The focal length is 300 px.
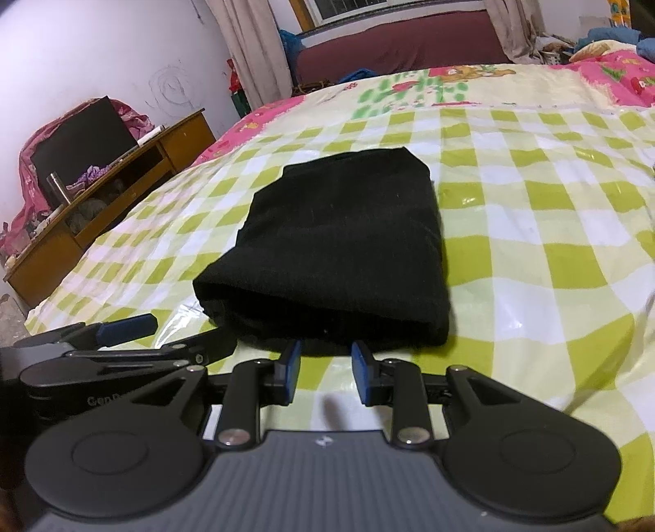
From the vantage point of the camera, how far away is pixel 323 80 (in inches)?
75.42

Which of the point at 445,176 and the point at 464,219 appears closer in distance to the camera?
the point at 464,219

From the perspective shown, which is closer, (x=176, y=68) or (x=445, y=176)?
(x=445, y=176)

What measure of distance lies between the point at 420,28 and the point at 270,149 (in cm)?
177.5

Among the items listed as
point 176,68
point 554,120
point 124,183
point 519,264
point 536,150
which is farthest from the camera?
point 176,68

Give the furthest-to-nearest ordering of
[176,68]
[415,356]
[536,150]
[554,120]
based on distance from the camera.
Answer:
[176,68] > [554,120] > [536,150] > [415,356]

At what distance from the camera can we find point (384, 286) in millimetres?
195

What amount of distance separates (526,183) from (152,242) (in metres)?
0.64

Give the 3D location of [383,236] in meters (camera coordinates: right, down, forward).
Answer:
(0.047, -0.031, 0.238)

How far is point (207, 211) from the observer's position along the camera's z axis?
1.721ft

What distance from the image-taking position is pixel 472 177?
336 millimetres

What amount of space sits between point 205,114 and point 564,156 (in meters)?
2.35

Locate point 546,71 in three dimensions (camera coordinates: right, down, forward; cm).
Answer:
(72.6, -66.5, 61.7)

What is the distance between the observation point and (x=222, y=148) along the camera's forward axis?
0.99 m

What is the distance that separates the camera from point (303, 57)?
6.187 feet

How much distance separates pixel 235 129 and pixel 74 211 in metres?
0.80

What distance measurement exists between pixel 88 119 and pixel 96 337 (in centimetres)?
172.8

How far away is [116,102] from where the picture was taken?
4.223 ft

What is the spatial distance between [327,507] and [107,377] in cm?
10.3

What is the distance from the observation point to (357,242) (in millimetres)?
242

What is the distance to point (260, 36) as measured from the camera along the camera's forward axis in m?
1.76

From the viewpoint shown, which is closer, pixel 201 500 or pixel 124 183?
pixel 201 500

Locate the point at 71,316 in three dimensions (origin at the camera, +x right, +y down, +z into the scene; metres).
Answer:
(-0.516, 0.084, 0.458)
